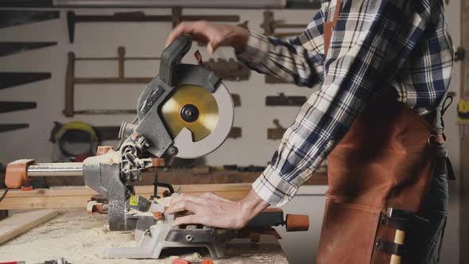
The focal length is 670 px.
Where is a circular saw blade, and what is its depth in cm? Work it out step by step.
Pixel: (204, 122)
Opposite edges: (176, 156), (221, 83)
Size in pixels = √((221 - 176)² + (156 - 83)²) = 86 px
Real size ≈ 19.5 cm
Distance = focal length × real size / size in pixels = 670 × 19.5 / 86 = 151.9 cm
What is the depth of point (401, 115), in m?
1.340
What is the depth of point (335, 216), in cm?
139.9
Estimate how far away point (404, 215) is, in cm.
133.9
